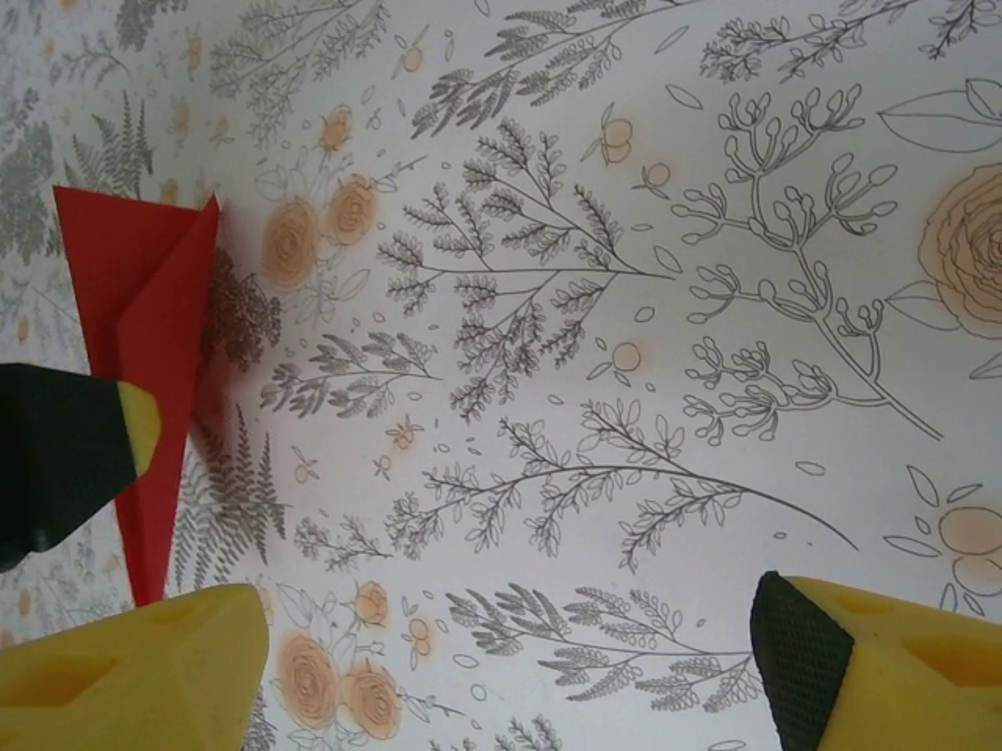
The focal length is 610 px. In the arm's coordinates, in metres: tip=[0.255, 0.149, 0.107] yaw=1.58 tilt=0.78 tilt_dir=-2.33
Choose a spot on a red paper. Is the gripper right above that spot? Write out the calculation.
Red paper: at (136, 254)
Spot straight below the gripper: (706, 519)
Gap right in the picture ≈ -0.234 m
Gap up in the picture ≈ 0.105 m
Picture right, in the arm's axes = (cos(yaw), sin(yaw)) = (cos(1.58), sin(1.58)) = (-0.009, 1.000)
Picture up, in the arm's axes = (-sin(yaw), cos(yaw)) = (-1.000, -0.009)
Move = gap right * picture right + gap up * picture up = -0.234 * (-0.009, 1.000) + 0.105 * (-1.000, -0.009) = (-0.103, -0.235) m
New position = tip + move = (0.255, 0.149) + (-0.103, -0.235) = (0.152, -0.086) m
Length of the move = sqrt((-0.103)^2 + (-0.235)^2) = 0.257 m
Lined up (within 0.02 m)? 0.257 >= 0.02, so no
